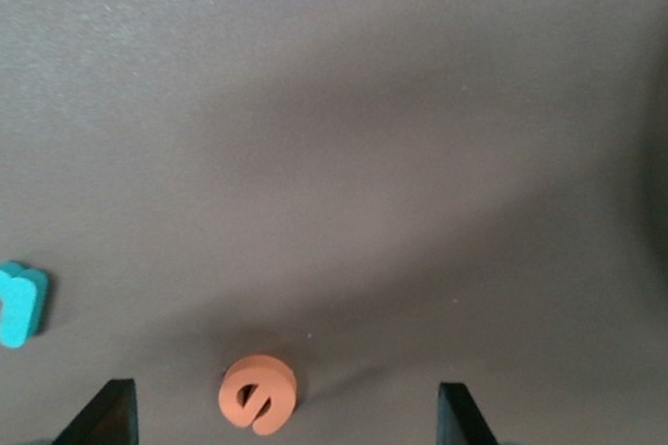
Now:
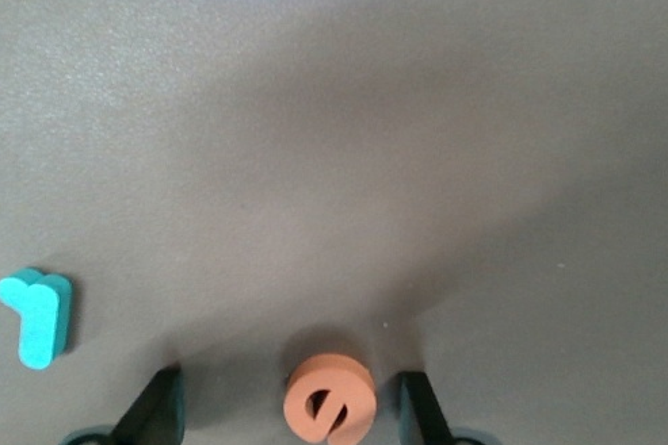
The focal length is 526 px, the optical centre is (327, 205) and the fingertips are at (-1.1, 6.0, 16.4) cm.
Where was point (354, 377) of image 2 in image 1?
[280, 376]
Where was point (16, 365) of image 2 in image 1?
out of view
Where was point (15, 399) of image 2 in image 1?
out of view
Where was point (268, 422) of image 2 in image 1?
[204, 406]
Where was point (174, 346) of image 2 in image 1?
[132, 337]
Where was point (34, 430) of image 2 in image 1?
[2, 398]
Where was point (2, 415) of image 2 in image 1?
out of view
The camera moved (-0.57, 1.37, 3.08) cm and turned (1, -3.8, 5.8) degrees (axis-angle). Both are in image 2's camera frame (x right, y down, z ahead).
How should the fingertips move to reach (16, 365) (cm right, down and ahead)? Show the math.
Match in image 1: out of view, so can't triangulate
Depth by eye ≈ 15.1 cm
Right of the camera = (x - centre x) · depth / focal length = (16 - 327) · 15.1 / 526 = -8.9 cm
Down from the camera = (y - centre y) · depth / focal length = (365 - 205) · 15.1 / 526 = 4.6 cm
From the fingertips = (right, down, depth) - fingertips = (-8.9, 4.6, 15.1) - (-1.1, 6.0, 16.4) = (-7.8, -1.4, -1.3) cm
Would the fingertips close on that exact spot? no
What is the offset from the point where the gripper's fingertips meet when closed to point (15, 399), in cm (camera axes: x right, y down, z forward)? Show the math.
Match in image 1: out of view, so can't triangulate
Depth by eye ≈ 15.4 cm
Right of the camera = (x - centre x) · depth / focal length = (15 - 327) · 15.4 / 526 = -9.1 cm
Down from the camera = (y - centre y) · depth / focal length = (399 - 205) · 15.4 / 526 = 5.7 cm
From the fingertips = (right, down, depth) - fingertips = (-9.1, 5.7, 15.4) - (-1.1, 6.0, 16.4) = (-8.0, -0.3, -1.0) cm
Would the fingertips close on that exact spot? no
